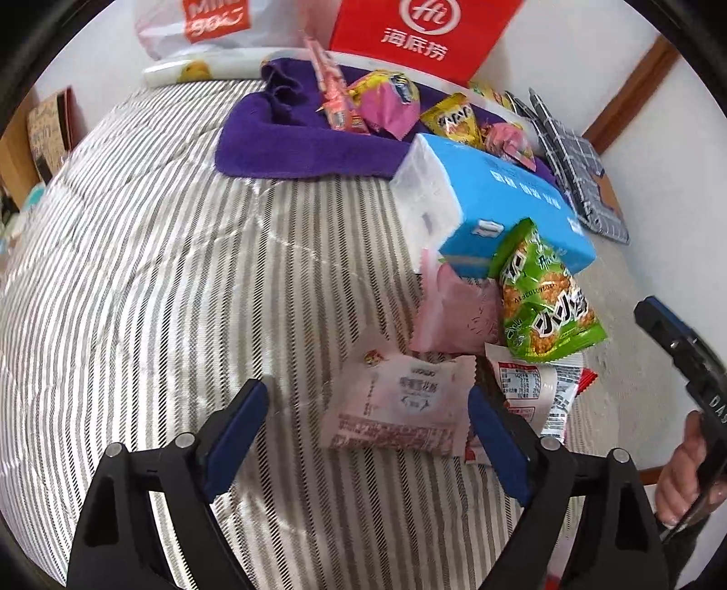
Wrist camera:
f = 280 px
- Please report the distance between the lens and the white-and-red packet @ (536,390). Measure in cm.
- About 11.9 centimetres.
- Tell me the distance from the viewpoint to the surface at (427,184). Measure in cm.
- About 15.4 centimetres.
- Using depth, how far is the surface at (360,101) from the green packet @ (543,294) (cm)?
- About 22.2 centimetres.
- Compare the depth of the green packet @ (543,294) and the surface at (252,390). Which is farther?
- The green packet @ (543,294).
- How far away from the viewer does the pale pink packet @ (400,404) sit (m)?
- About 0.113 metres.
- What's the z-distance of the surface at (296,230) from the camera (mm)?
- About 160 millimetres.
